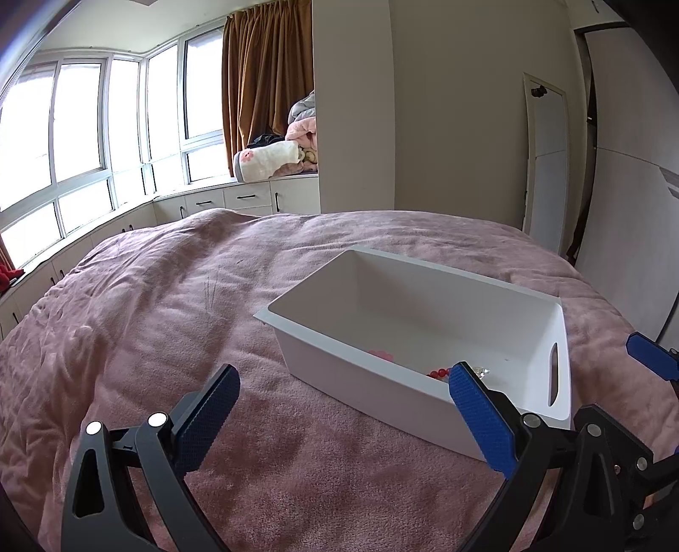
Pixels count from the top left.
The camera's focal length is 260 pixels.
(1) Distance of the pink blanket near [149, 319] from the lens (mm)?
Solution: ~337 mm
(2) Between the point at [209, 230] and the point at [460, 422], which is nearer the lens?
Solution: the point at [460, 422]
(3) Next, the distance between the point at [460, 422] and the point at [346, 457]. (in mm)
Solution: ~108 mm
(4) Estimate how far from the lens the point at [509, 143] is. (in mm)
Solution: ~1063 mm
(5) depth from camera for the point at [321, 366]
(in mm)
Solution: ~239 mm
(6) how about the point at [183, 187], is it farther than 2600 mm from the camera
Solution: nope
